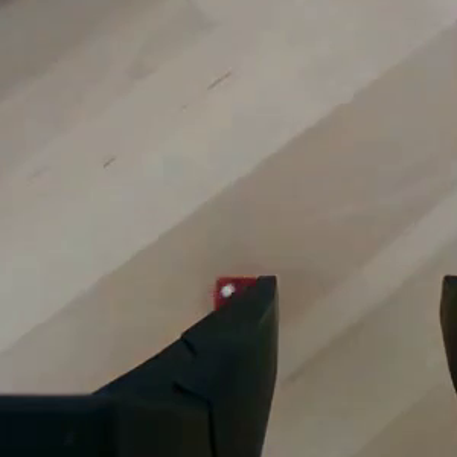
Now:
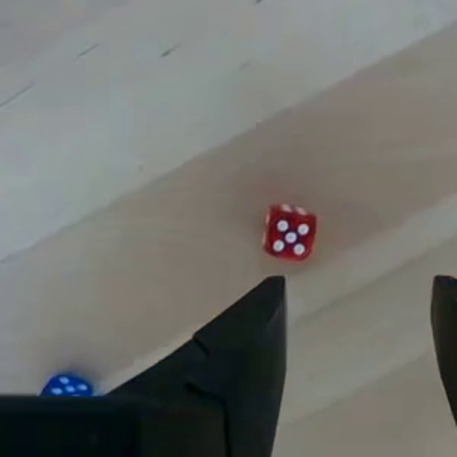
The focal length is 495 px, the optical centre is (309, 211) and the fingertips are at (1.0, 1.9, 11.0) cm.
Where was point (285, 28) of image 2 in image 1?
[212, 121]
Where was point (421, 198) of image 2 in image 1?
[365, 248]
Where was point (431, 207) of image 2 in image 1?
[377, 255]
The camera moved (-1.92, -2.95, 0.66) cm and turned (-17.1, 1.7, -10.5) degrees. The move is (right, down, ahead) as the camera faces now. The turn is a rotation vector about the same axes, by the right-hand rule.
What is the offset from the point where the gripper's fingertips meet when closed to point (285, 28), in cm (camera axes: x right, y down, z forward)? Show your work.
Same point in image 1: (212, 121)
Lens distortion: small
Corrected for the turn = (212, 121) rotated by (17.1, -1.7, 10.5) degrees = (220, -67)
Shift in y = -67 - 28 = -95 px
Pixels from centre = -67 - 211 = -278 px
Depth = (focal length * move down - pixels from centre * move ahead) / shift = (495 * (-2.95) - (-278) * 0.66) / (-95) = (-1460.25 - (-183.48)) / (-95) = -1276.77 / (-95) = 13.4 cm
Right of the camera = (x - centre x) * depth / focal length = (285 - 309) * 13.4 / 495 = -0.6 cm
Down from the camera = (y - centre y) * depth / focal length = (28 - 211) * 13.4 / 495 = -5.0 cm
Offset = (right, down, depth) - fingertips = (-0.6, -5.0, 13.4) - (1.0, 1.9, 11.0) = (-1.6, -6.9, 2.4) cm
Would closing now pinch that exact spot? no
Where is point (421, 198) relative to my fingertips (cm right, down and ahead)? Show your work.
Same point in image 1: (365, 248)
Lens distortion: small
Corrected for the turn = (365, 248) rotated by (17.1, -1.7, 10.5) degrees = (357, 108)
Shift in y = 108 - 198 = -90 px
Pixels from centre = 108 - 211 = -103 px
Depth = (focal length * move down - pixels from centre * move ahead) / shift = (495 * (-2.95) - (-103) * 0.66) / (-90) = (-1460.25 - (-67.98)) / (-90) = -1392.27 / (-90) = 15.5 cm
Right of the camera = (x - centre x) * depth / focal length = (421 - 309) * 15.5 / 495 = 3.5 cm
Down from the camera = (y - centre y) * depth / focal length = (198 - 211) * 15.5 / 495 = -0.4 cm
Offset = (right, down, depth) - fingertips = (3.5, -0.4, 15.5) - (1.0, 1.9, 11.0) = (2.5, -2.3, 4.5) cm
Would closing now pinch that exact spot? no
